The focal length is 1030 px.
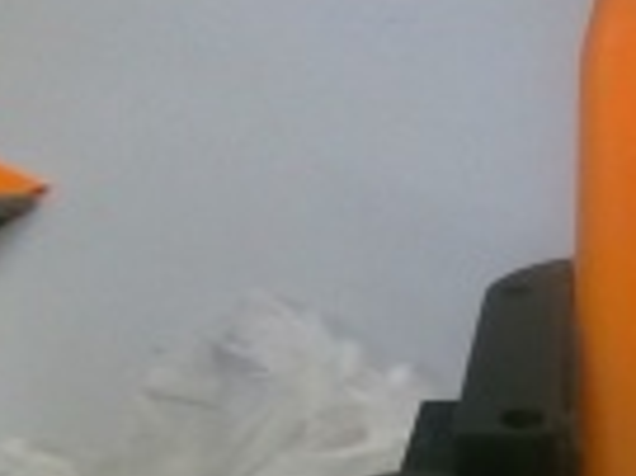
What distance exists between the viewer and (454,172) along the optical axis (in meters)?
0.27

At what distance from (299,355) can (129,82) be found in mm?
129

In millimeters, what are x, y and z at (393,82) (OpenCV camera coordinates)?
(23, -45, 301)

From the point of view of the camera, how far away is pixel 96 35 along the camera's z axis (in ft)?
1.16

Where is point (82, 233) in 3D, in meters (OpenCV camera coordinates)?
(-0.056, -0.001, 0.279)

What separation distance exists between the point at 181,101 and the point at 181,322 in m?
0.09

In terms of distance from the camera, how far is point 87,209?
0.940 ft

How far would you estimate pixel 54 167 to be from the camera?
0.30 metres

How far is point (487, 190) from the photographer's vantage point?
258 mm

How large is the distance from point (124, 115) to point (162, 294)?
0.255 ft

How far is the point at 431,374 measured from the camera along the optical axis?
0.22m

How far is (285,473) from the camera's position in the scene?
0.685 ft

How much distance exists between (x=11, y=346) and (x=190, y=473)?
0.06m

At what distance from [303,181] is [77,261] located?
2.27 inches

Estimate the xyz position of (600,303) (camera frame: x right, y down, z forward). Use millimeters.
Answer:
(27, 6, 97)

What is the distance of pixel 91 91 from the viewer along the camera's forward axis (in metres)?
0.33

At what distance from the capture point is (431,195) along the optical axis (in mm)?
262
